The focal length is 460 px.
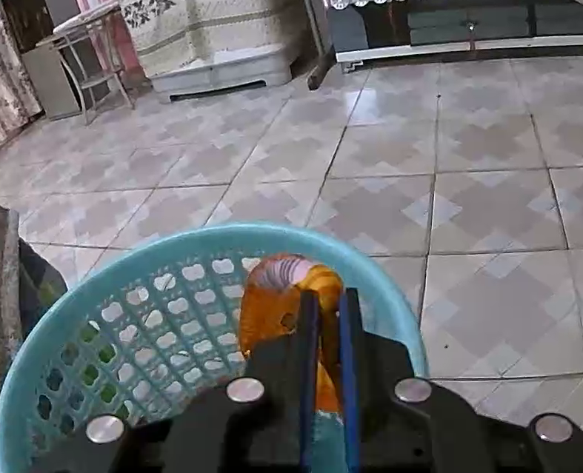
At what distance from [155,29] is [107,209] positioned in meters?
0.93

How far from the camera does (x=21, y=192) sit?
184.5 cm

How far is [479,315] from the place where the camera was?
783 mm

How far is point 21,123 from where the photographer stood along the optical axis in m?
2.62

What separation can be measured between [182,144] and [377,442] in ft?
5.69

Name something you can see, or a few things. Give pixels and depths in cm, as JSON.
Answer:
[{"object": "tiled floor", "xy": [398, 155], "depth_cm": 125.8}, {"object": "orange snack wrapper", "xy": [274, 311], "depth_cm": 15.2}]

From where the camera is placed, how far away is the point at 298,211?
1.18 m

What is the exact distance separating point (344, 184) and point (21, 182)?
5.382ft

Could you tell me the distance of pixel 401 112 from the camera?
1.46m

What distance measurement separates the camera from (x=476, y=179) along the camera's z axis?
3.546ft

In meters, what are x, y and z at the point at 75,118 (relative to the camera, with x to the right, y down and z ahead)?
(-1.318, -0.676, 2.472)

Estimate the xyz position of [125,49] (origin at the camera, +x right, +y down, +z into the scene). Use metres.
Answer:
(-0.992, -1.065, 2.387)

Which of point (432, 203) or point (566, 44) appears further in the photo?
point (566, 44)

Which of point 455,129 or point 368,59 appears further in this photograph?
point 368,59

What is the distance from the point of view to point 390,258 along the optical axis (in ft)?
3.15

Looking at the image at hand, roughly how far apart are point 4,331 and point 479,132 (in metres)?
1.27

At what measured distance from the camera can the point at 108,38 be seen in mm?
2321

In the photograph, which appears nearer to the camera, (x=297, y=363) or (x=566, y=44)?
(x=297, y=363)
